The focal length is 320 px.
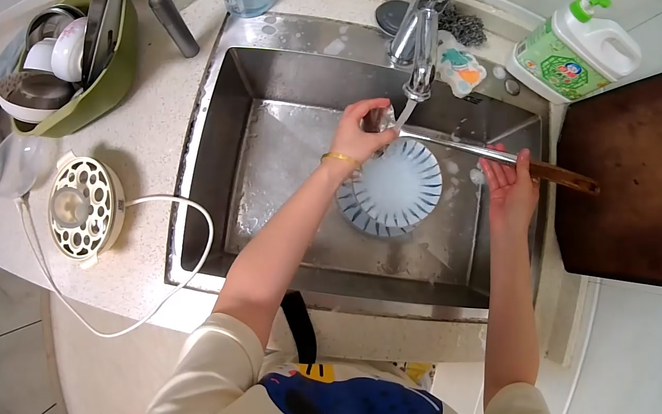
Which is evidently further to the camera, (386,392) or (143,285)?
(143,285)

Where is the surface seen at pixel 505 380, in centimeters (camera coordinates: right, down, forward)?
(20.7, 20.8, 30.7)

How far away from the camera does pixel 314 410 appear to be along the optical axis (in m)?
0.236

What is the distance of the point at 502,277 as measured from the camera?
348 millimetres

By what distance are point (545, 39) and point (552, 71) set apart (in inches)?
2.83

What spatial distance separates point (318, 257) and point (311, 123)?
0.281 metres

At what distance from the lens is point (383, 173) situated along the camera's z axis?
608 millimetres

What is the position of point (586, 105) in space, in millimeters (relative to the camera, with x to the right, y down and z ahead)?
(436, -191, 412)

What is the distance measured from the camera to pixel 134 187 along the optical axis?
439 mm

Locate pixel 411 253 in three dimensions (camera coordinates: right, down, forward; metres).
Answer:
(0.173, 0.100, 0.675)

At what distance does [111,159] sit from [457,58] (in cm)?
59.3

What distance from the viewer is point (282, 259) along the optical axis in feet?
1.064

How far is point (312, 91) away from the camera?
620mm

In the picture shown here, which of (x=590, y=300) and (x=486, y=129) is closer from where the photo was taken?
(x=590, y=300)

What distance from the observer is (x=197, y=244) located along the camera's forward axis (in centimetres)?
44.6

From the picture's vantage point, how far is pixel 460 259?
66.6 centimetres

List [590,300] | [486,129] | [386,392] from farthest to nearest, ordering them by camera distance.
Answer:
[486,129]
[590,300]
[386,392]

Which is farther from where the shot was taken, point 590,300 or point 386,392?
point 590,300

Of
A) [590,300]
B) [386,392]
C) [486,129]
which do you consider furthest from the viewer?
[486,129]

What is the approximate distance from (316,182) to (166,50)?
37.3cm

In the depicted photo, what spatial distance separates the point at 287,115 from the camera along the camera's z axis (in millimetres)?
673

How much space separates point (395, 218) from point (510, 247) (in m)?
0.273

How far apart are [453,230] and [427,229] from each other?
0.061 metres
